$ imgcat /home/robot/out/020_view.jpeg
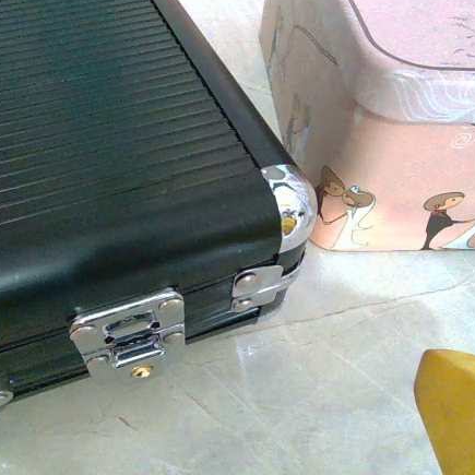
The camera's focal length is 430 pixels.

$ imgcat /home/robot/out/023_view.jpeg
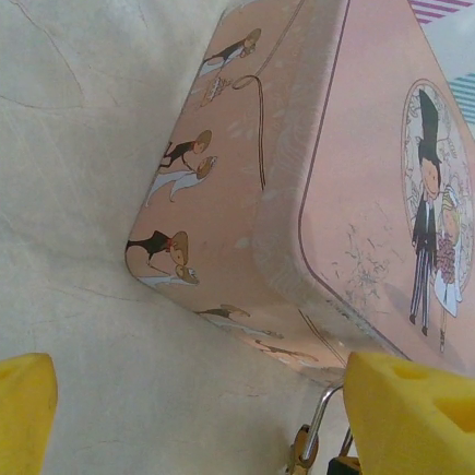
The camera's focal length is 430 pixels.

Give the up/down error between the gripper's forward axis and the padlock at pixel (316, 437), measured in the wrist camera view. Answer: Down by 5.7 in
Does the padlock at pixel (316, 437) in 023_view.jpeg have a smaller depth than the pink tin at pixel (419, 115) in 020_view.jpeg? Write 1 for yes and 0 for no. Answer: 0
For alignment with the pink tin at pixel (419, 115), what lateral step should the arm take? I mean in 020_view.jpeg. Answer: Right by 2.4 in
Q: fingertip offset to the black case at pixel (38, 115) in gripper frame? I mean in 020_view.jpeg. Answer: Left by 1.7 in, then up by 1.8 in, then forward by 1.9 in
